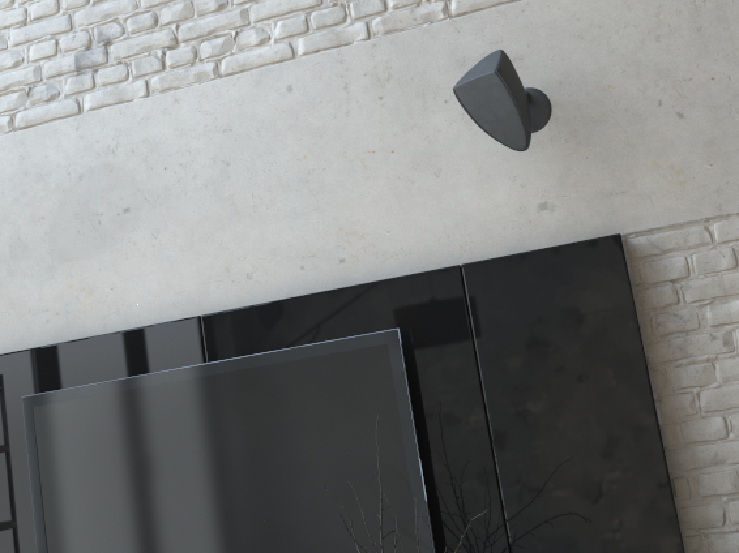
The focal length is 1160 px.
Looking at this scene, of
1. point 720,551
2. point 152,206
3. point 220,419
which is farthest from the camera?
point 152,206

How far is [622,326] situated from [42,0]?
7.74 feet

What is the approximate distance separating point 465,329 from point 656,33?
3.45 ft

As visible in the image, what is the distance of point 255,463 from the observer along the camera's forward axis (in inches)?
141

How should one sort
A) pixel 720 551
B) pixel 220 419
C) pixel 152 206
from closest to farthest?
pixel 720 551
pixel 220 419
pixel 152 206

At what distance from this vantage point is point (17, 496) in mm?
3920

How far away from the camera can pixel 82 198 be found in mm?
4007

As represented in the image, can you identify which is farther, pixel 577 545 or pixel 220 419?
pixel 220 419

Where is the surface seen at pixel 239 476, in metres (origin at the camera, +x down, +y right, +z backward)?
(0.61, -0.39, -3.59)

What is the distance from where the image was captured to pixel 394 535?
342 cm

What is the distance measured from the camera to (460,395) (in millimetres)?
3447

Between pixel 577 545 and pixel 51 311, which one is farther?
pixel 51 311

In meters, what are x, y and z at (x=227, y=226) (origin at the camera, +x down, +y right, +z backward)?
(-0.17, -0.47, -3.82)

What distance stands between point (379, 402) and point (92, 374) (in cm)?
102

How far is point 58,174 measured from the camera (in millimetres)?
4047

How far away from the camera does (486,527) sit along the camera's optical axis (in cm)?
340

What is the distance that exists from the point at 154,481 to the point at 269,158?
1.09m

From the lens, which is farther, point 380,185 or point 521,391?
point 380,185

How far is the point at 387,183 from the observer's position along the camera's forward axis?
365cm

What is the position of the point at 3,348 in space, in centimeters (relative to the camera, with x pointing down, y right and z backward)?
(25, -127, -408)

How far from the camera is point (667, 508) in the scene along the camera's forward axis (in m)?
3.24

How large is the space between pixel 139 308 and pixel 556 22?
1.67 meters

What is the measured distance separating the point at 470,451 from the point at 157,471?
1.00 m
